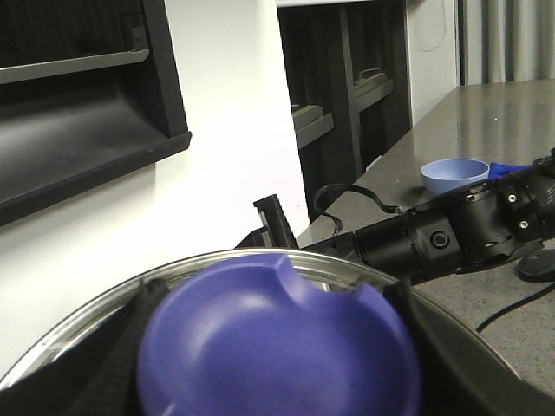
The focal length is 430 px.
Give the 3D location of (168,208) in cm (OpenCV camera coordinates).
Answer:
(-15.9, 2.6, 62.2)

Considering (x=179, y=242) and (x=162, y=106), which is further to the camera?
(x=179, y=242)

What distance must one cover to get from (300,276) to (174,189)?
55.5 centimetres

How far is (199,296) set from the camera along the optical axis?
0.09 meters

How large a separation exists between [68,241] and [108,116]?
0.493 ft

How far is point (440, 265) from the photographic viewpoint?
322 mm

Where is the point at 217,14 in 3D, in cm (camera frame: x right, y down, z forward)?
(-9.7, -28.2, 68.7)

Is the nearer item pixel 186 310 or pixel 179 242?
pixel 186 310

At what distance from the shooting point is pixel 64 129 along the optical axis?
1.467 feet

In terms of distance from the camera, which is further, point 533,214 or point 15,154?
point 15,154

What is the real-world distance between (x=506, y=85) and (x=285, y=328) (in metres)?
2.58

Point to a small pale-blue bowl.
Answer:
(453,176)

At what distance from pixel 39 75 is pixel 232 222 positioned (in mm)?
422

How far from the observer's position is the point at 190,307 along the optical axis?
0.09m

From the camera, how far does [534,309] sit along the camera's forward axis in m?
0.62

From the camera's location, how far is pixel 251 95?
30.83 inches

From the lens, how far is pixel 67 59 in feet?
1.39

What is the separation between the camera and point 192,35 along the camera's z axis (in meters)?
0.64

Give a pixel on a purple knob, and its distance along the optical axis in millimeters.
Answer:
[277,342], 88 millimeters
